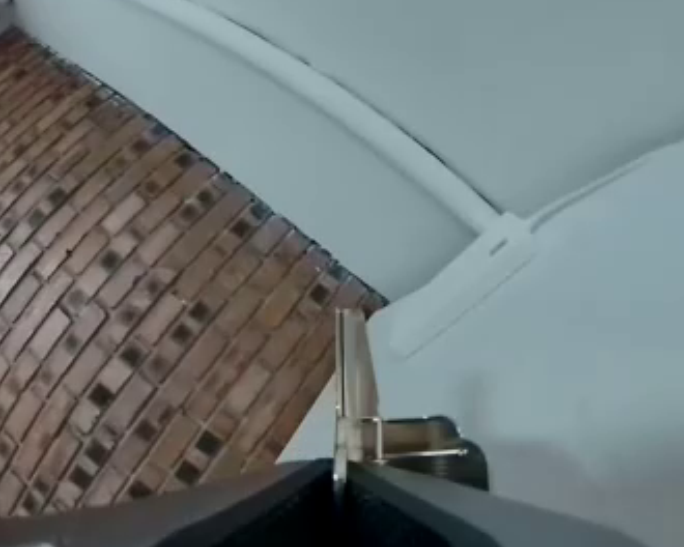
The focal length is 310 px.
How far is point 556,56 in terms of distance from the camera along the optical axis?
0.219m

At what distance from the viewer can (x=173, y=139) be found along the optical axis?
726mm

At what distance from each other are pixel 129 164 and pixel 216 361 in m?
0.529

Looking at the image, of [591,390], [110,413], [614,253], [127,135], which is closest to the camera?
[591,390]

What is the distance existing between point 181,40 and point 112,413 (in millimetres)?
711

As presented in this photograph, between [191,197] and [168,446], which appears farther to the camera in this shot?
[191,197]

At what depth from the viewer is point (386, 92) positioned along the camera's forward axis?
1.159ft

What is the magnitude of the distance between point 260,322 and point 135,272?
29.6cm

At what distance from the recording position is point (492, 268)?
0.311m

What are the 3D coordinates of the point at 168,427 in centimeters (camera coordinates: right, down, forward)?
(-35.3, 30.7, 53.9)

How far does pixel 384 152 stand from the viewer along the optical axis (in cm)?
39.6

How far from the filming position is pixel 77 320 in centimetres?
54.3

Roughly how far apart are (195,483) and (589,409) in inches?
26.68

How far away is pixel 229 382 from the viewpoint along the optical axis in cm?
60.4

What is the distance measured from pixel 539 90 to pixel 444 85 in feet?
0.323

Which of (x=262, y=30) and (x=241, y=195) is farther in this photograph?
(x=241, y=195)

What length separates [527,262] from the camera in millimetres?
294

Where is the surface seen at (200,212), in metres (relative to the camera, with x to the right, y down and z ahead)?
(-0.329, -0.147, 0.693)

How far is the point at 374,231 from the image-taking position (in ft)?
1.885

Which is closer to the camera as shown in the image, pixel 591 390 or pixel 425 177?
pixel 591 390

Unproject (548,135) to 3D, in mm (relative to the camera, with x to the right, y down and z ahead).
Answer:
(209, -145, 278)

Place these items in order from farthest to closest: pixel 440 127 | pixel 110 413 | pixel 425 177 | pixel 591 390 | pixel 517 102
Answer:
pixel 110 413
pixel 425 177
pixel 440 127
pixel 517 102
pixel 591 390

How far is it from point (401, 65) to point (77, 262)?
723 mm
